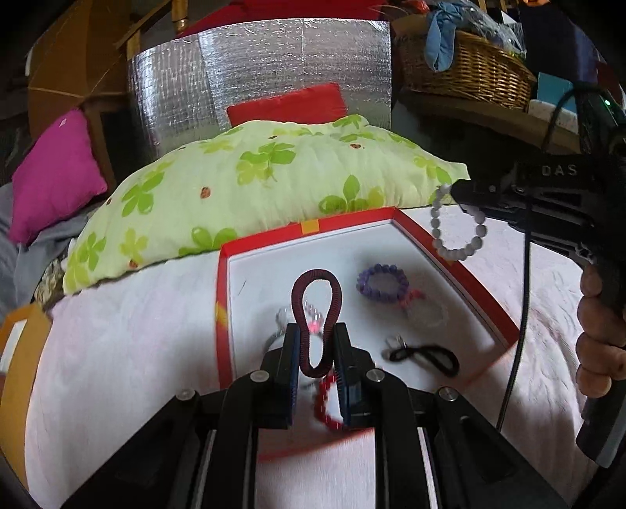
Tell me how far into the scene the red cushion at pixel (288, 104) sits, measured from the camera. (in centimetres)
68.8 cm
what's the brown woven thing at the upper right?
a wicker basket
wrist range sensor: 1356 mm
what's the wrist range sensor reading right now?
1356 mm
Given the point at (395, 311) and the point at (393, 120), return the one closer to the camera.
The point at (395, 311)
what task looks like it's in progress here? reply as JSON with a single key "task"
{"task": "picking up bracelets and hair ties with handheld grippers at a shallow tray"}
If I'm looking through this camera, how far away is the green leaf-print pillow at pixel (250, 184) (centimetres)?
33.7 cm
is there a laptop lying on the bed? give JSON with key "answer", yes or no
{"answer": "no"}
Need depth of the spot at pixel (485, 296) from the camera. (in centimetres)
20.7 cm
